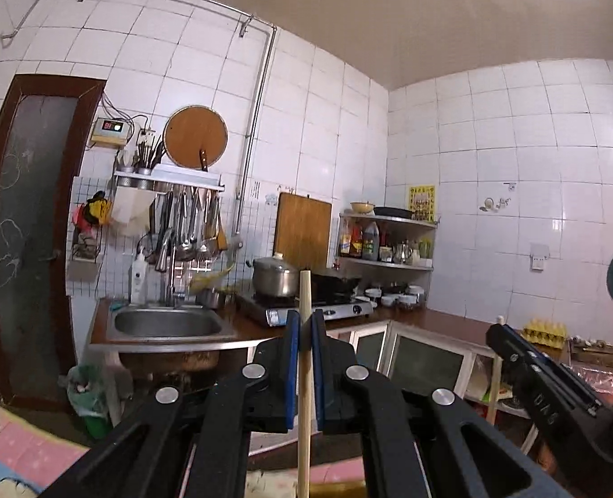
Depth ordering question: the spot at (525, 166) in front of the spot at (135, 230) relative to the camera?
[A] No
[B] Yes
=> A
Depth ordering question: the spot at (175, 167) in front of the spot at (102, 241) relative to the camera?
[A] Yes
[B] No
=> B
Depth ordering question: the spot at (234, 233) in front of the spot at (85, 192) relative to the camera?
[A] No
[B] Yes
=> A
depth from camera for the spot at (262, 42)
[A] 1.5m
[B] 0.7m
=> A
